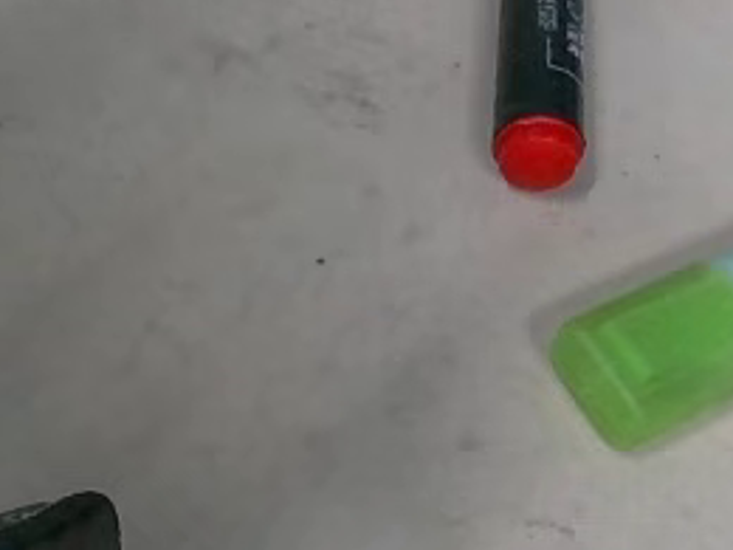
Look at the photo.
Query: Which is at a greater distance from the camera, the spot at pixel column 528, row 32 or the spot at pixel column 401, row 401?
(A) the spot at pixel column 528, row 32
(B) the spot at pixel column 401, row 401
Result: A
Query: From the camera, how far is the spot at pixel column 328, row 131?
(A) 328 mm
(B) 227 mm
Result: B
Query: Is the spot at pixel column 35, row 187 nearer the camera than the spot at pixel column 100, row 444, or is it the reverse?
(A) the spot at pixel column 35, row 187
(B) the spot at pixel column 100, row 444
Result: B
